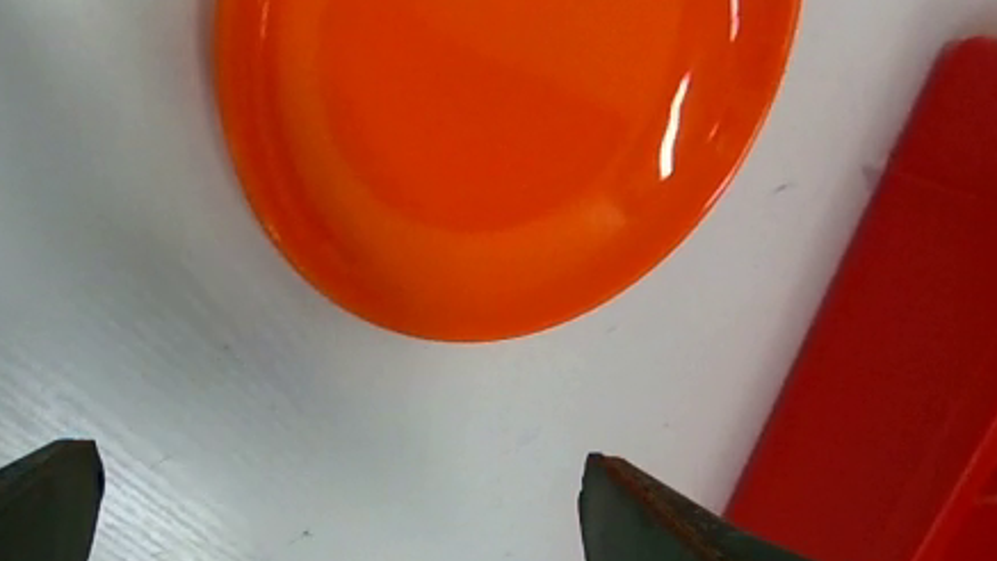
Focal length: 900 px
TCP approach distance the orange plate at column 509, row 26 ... 115 millimeters
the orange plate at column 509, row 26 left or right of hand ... Right
